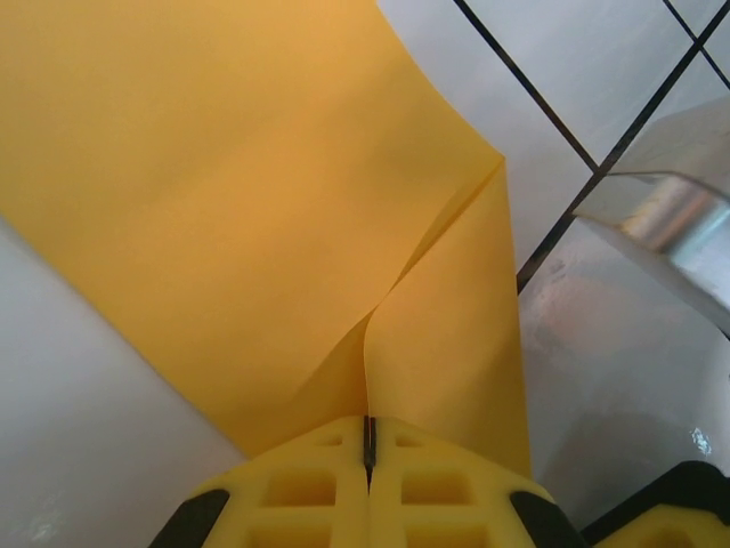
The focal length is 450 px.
the surface at [576, 301] camera depth: 13.0 centimeters.
distant one of the surface at [216, 373], the surface at [614, 437]: The surface at [614, 437].
depth reading for the surface at [420, 232]: 11.4 centimeters.
the surface at [120, 246] ↔ the surface at [241, 244] distance: 2.3 centimeters.
the surface at [241, 244] distance from lens: 9.6 centimeters.
